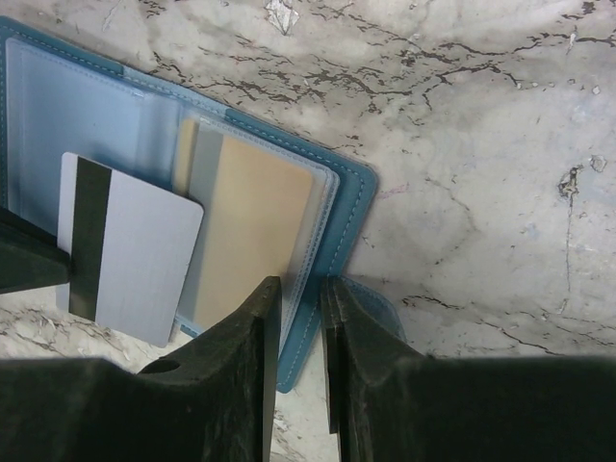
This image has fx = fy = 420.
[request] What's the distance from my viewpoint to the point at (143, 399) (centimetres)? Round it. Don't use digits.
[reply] four centimetres
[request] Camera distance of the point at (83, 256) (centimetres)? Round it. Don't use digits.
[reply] eighteen centimetres
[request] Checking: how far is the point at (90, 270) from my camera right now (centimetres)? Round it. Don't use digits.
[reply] eighteen centimetres
